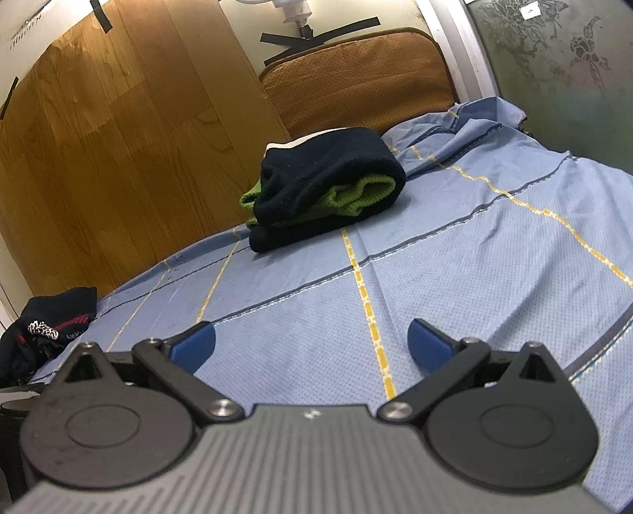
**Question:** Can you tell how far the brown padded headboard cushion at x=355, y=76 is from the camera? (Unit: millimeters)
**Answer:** approximately 393 mm

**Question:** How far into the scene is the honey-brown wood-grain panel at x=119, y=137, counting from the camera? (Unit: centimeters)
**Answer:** approximately 39.8 cm

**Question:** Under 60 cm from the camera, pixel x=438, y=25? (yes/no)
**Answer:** yes

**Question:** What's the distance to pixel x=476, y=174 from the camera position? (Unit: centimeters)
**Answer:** approximately 27.5 cm

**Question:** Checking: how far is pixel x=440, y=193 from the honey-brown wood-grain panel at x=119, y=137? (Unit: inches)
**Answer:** approximately 19.6 in

